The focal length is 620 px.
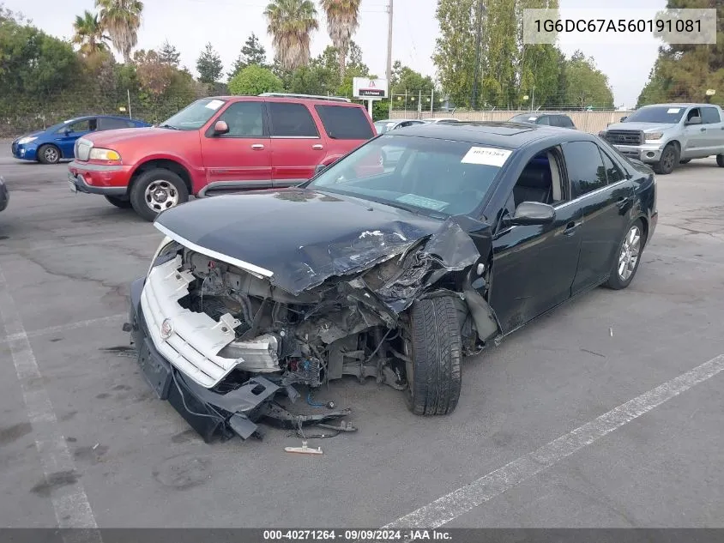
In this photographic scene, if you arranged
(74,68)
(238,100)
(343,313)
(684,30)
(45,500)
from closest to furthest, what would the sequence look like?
(45,500) < (343,313) < (238,100) < (74,68) < (684,30)

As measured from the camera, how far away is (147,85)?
33.1m

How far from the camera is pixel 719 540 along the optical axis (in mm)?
2712

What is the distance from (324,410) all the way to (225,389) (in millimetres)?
649

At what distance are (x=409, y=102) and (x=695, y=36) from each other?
22.8 metres

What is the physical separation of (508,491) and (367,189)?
8.24 ft

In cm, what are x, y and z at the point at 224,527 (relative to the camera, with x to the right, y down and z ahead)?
(-61, 113, 272)

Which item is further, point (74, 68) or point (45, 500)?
point (74, 68)

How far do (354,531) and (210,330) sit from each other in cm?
136

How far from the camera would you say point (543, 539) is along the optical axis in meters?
2.70

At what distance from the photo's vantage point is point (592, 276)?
5415 mm

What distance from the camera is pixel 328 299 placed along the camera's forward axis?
337 cm

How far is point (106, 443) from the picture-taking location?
332cm

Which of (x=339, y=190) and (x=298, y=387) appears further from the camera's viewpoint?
(x=339, y=190)

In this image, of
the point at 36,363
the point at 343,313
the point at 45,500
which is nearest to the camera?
the point at 45,500

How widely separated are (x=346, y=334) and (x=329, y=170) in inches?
87.2

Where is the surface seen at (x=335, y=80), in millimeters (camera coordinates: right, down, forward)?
(-1706, -12474, 40156)

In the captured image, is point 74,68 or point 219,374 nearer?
point 219,374

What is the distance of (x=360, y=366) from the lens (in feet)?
12.6

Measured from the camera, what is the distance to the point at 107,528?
8.83 ft

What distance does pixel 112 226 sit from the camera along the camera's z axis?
8.94 metres

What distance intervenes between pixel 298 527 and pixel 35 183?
13153mm

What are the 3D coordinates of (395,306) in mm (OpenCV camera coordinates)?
(184, 191, 3336)
